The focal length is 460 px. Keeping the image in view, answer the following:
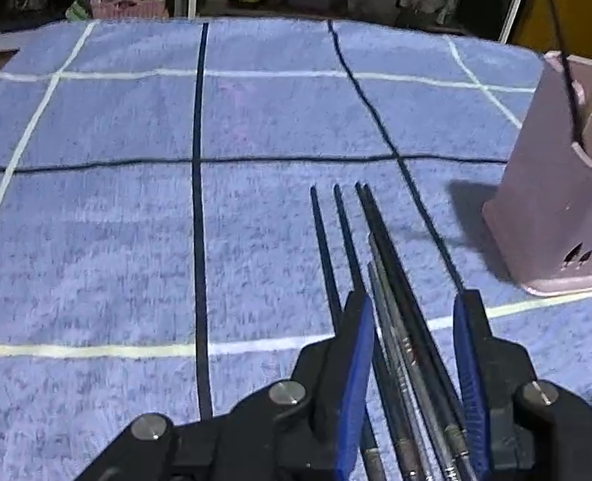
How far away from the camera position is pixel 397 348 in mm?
253

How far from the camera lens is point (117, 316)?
25.3cm

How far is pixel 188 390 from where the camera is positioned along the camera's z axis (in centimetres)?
22.8

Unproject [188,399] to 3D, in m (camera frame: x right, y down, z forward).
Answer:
(-0.058, 0.081, 0.225)

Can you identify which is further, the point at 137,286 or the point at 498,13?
the point at 498,13

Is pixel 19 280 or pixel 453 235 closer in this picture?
pixel 19 280

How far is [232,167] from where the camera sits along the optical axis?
0.348 m

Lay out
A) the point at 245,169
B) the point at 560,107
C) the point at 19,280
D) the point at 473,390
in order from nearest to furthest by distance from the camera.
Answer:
1. the point at 473,390
2. the point at 560,107
3. the point at 19,280
4. the point at 245,169

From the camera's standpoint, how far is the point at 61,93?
1.314ft

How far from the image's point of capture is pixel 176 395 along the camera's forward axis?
0.225 meters

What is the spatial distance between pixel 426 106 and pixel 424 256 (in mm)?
210

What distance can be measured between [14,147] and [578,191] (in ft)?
1.398

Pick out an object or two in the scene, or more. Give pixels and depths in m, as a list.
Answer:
- table (81,211): 0.302 m

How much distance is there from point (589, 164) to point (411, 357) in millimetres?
149

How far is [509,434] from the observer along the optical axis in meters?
0.067

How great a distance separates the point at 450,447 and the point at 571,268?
0.154 meters

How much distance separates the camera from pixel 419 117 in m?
0.423

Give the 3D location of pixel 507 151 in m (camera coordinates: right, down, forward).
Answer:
(0.201, -0.084, 0.403)
